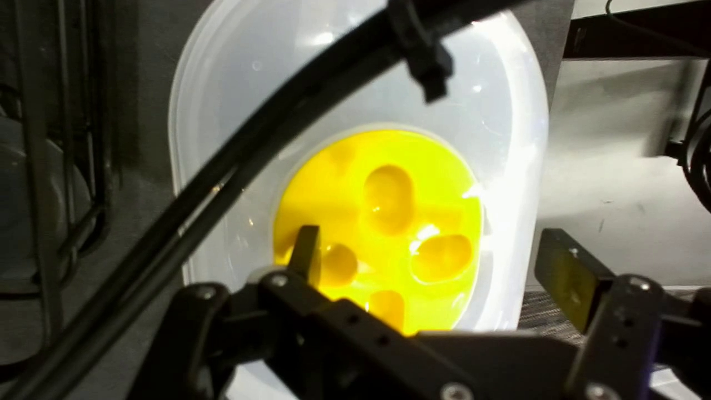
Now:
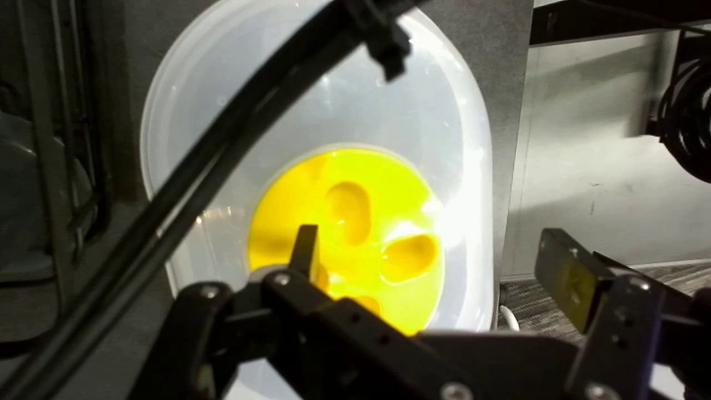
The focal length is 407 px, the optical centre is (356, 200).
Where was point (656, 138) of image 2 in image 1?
[674, 160]
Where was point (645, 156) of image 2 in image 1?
[660, 178]
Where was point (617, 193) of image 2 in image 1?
[628, 212]
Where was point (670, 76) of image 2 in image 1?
[696, 97]
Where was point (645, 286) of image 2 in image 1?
on the gripper
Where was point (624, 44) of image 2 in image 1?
[650, 62]
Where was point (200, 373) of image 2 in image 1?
on the gripper
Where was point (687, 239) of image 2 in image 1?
[695, 264]
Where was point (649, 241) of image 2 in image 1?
[655, 264]
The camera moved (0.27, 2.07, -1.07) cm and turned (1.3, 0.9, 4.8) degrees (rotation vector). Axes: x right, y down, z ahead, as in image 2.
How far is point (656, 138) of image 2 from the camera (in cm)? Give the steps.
Match in image 1: (674, 160)
Lens distortion: small
Without the rotation = (674, 160) rotated by (-1.3, -0.9, -4.8) degrees = (659, 144)
Disparity in y = 144 − 138 = 6 px, too small to triangulate
Depth by eye ≈ 137.5 cm
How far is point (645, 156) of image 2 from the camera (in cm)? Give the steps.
Match in image 1: (660, 178)
Lens distortion: small
Without the rotation = (660, 178) rotated by (-1.3, -0.9, -4.8) degrees = (647, 163)
Disparity in y = 163 − 156 = 7 px, too small to triangulate
Depth by eye ≈ 138.5 cm
